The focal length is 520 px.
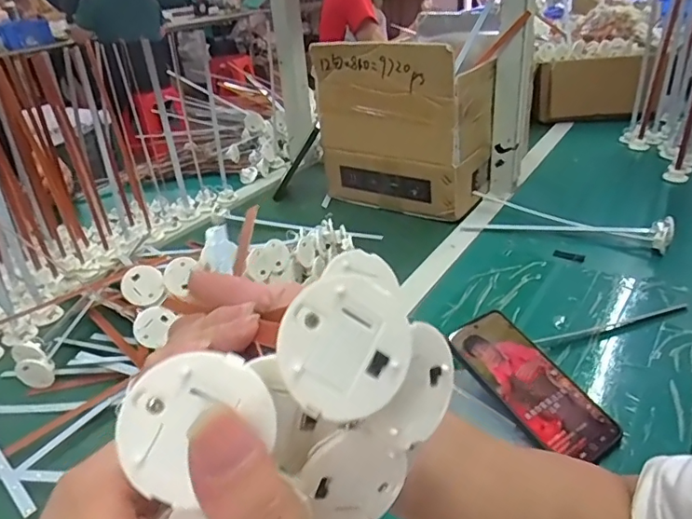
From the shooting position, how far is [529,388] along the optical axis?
0.478 metres

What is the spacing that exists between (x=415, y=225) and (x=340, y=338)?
74.5 cm

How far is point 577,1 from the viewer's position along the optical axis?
243.3 cm

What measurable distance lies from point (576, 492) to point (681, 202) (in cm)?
84.1

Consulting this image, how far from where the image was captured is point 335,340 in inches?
5.62

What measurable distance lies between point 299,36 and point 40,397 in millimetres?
766

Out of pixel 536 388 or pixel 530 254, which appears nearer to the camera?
pixel 536 388

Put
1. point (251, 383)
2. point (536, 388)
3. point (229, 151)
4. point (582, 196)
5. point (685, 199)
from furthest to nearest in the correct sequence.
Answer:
1. point (229, 151)
2. point (582, 196)
3. point (685, 199)
4. point (536, 388)
5. point (251, 383)

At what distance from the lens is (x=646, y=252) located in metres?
0.722

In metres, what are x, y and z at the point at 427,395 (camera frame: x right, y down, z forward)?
(0.027, 0.045, 0.171)

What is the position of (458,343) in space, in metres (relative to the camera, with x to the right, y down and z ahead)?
(0.110, 0.082, 0.506)

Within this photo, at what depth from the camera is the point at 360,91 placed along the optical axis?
2.745 ft

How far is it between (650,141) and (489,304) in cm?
71.9

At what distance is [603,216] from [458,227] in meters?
0.384

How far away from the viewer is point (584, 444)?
0.443 meters

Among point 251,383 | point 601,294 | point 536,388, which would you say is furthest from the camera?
point 601,294

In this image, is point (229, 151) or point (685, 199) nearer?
point (685, 199)

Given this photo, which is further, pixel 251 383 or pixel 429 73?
pixel 429 73

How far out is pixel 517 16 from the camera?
0.798 m

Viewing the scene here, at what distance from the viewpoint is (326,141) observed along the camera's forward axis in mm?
923

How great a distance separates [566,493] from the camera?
284 mm

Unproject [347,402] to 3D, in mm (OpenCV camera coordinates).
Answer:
(1, 39, 142)

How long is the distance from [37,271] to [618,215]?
1007 millimetres
